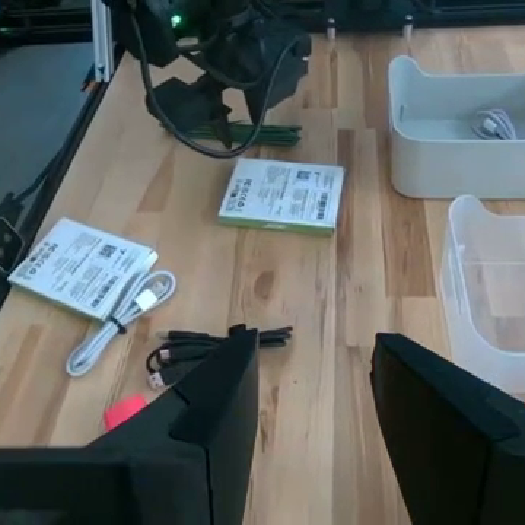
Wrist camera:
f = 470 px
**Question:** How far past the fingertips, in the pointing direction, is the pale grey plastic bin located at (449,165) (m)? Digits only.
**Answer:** 0.35

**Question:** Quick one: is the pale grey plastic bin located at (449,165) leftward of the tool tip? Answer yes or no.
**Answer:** no

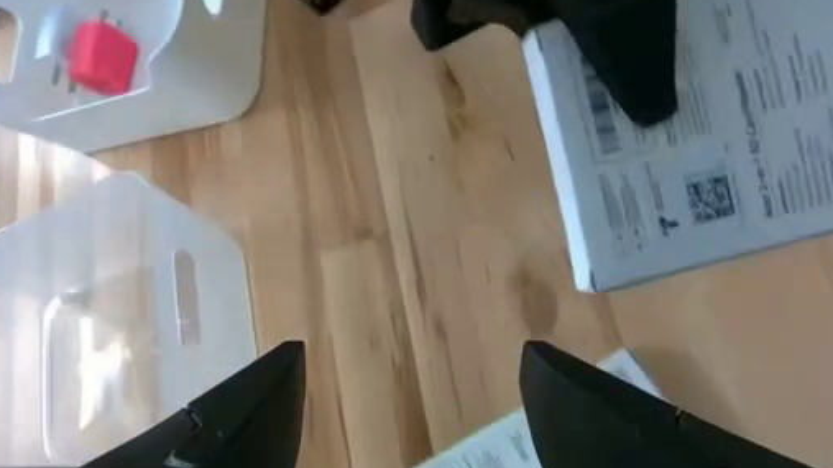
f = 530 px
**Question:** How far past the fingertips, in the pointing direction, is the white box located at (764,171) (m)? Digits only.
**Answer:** 0.05

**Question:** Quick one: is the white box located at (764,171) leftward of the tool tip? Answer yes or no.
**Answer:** no

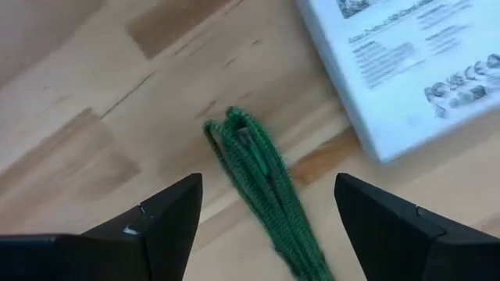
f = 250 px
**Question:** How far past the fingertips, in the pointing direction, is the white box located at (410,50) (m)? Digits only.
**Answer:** 0.03

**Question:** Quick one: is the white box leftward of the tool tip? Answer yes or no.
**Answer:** no

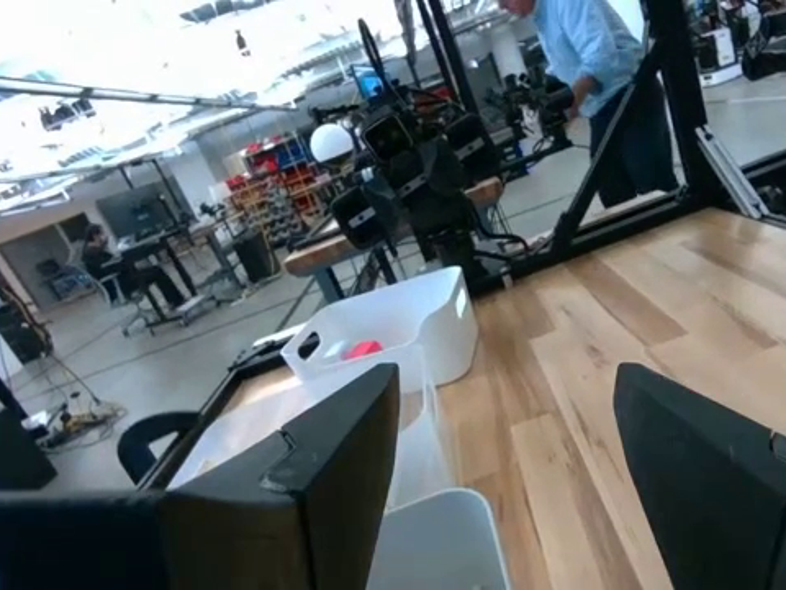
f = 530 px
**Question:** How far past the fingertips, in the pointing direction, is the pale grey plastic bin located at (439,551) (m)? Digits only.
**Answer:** 0.11

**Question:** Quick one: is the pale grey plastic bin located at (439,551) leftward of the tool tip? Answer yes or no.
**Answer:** yes

